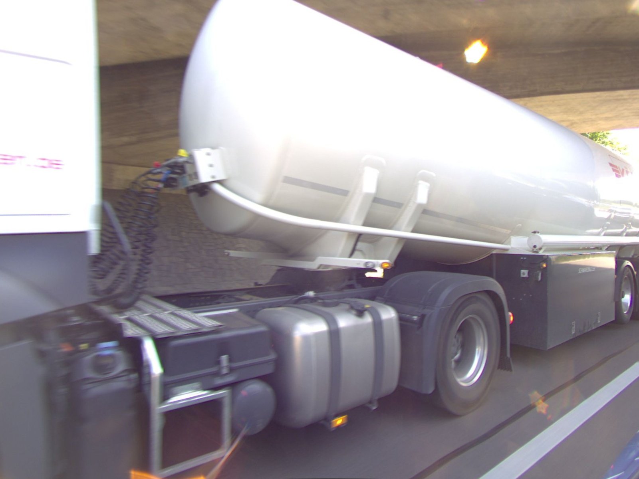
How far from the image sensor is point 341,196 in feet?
10.4

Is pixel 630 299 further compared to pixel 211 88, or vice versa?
pixel 630 299

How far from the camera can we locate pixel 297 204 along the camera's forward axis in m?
3.06

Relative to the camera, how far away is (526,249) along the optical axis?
4.75 m

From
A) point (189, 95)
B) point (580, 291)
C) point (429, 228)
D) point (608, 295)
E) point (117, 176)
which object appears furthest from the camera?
point (608, 295)

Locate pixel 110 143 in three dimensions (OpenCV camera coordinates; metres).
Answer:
(-0.90, -0.40, 1.75)

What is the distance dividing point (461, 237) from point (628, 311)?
4331mm

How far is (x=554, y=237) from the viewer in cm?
457

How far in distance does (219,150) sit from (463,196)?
2638 millimetres

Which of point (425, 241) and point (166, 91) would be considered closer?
point (166, 91)

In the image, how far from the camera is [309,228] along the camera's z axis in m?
3.37

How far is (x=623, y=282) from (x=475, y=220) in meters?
3.72

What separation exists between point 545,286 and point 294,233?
122 inches

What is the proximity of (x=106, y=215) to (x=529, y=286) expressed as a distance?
4.58 m

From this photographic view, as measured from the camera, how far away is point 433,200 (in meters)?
3.68

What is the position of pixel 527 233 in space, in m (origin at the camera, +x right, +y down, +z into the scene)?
(2.62, -0.07, 4.89)

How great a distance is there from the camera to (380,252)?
359 cm

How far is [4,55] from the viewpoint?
152cm

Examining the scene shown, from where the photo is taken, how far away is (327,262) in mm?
3816

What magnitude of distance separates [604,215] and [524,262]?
218cm

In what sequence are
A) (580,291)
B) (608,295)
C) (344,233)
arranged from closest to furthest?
(344,233) < (580,291) < (608,295)

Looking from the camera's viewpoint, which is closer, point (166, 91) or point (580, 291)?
point (166, 91)

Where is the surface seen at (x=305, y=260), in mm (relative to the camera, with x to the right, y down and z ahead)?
(-136, 210, 4066)
